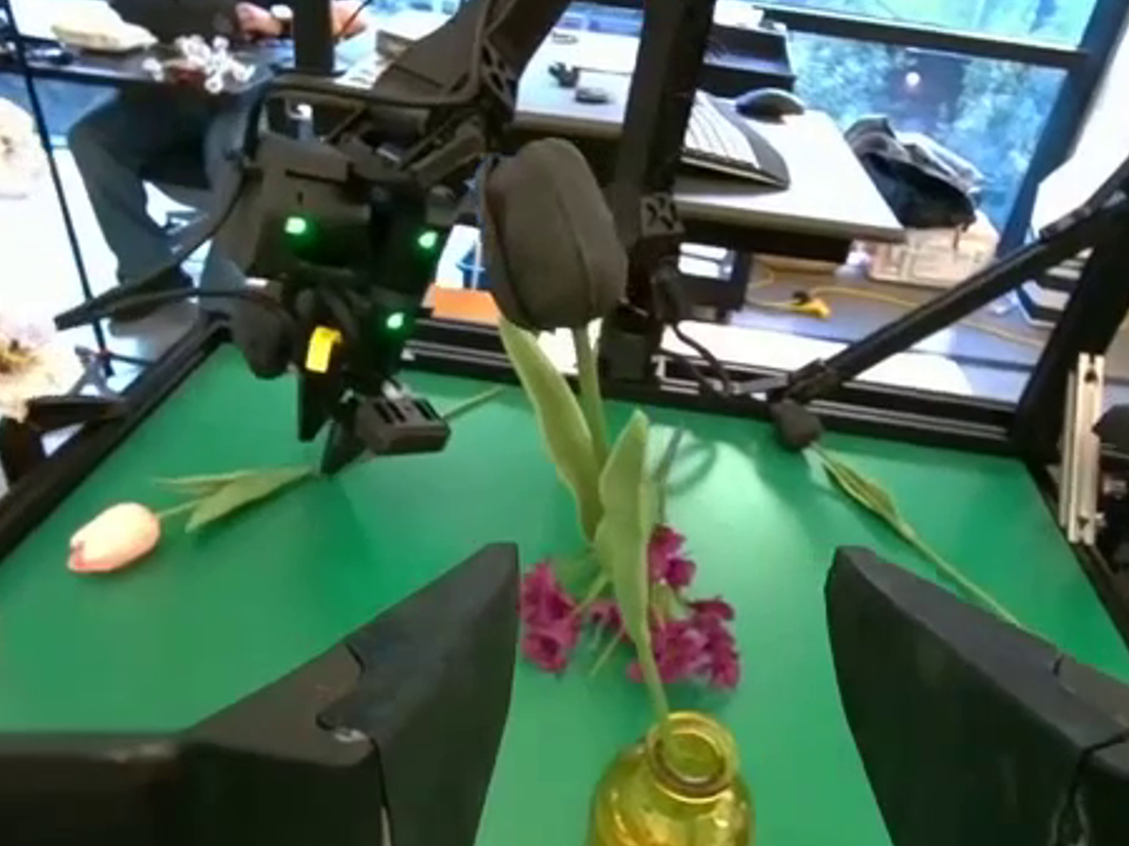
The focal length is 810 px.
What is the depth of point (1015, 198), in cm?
335.6
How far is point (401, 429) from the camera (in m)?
0.484
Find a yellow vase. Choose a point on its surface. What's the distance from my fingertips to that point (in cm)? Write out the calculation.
Where the fingertips would meet: pixel (677, 583), depth ≈ 11.0 cm
Yellow vase: pixel (672, 807), depth ≈ 28.8 cm
Ahead = object depth - fingertip depth = 28.8 - 11.0 = 17.8 cm
Right of the fingertips ≈ 1.5 cm
Down from the fingertips ≈ 11.1 cm
Total distance = sqrt(ahead^2 + right^2 + down^2) = sqrt(17.8^2 + 1.5^2 + 11.1^2) = 21.0 cm
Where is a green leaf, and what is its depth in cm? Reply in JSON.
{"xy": [254, 486], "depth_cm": 55.1}
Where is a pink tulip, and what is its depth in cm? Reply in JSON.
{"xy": [108, 544], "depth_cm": 47.4}
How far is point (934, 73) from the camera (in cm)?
313.0
